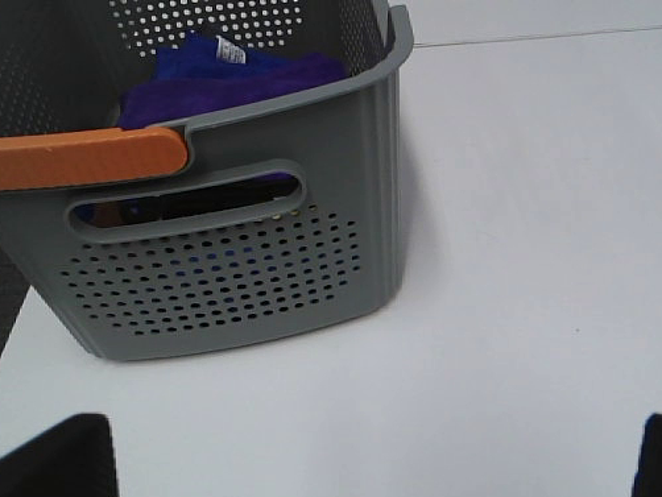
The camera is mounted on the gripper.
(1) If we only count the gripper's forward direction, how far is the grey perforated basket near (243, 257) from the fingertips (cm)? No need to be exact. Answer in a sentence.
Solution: Depth-wise, along the approach, the grey perforated basket near (243, 257) lies in front of the fingers by 26 cm.
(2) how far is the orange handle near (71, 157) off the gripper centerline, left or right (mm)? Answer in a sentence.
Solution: The lateral offset of the orange handle near (71, 157) from the gripper fingertips is 134 mm left.
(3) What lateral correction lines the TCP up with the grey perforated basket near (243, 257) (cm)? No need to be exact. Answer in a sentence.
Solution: The arm's lateral step to align the jaws with the grey perforated basket near (243, 257) is 7 cm left.
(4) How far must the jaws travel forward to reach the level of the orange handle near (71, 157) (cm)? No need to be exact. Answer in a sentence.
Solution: The fingertips would draw even with the orange handle near (71, 157) after a forward move of 19 cm.
